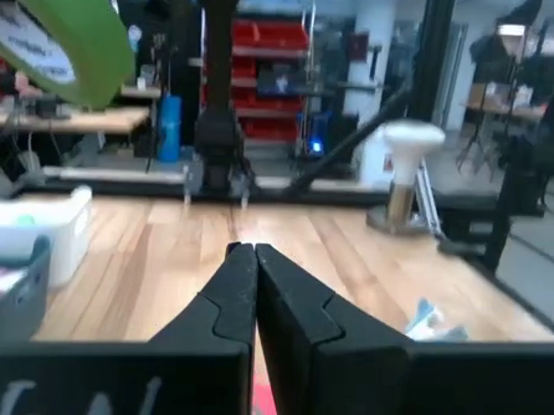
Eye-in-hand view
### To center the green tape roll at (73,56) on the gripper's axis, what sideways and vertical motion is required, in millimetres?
Move 82 mm to the left and 52 mm up.

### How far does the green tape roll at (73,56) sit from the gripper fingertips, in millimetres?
Something like 148 mm.

